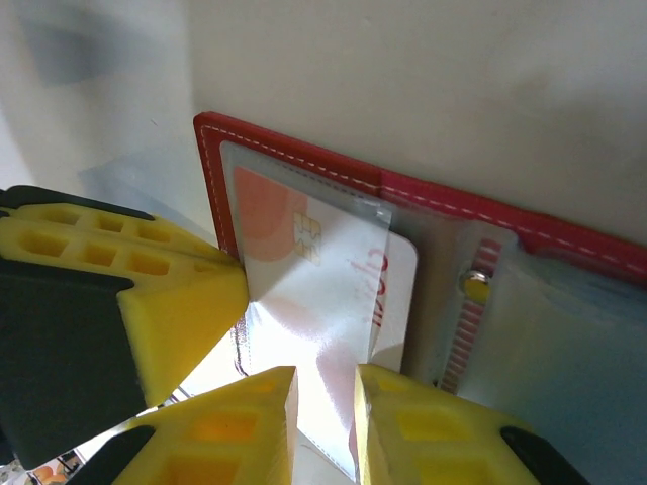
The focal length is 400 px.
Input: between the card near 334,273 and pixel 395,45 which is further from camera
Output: the card near 334,273
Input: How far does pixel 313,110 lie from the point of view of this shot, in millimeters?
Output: about 78mm
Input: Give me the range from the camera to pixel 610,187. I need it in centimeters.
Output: about 5.1cm
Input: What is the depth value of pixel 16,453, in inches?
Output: about 3.6in
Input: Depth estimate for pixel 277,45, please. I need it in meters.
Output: about 0.076m
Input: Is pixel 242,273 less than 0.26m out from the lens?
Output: yes
